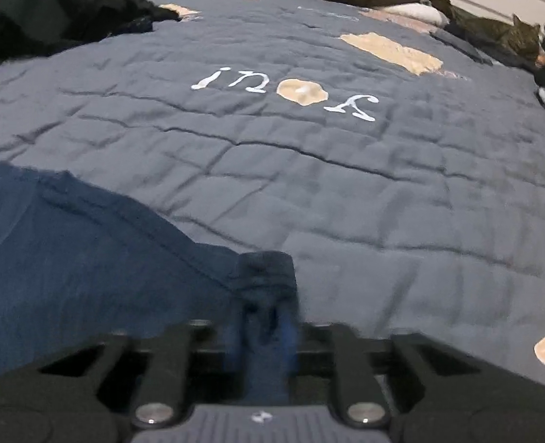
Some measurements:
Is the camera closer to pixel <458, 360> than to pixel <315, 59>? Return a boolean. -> true
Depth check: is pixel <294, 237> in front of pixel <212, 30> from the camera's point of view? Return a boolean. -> true
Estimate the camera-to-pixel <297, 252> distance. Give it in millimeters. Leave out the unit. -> 214
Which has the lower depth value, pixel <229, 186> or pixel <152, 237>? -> pixel <152, 237>
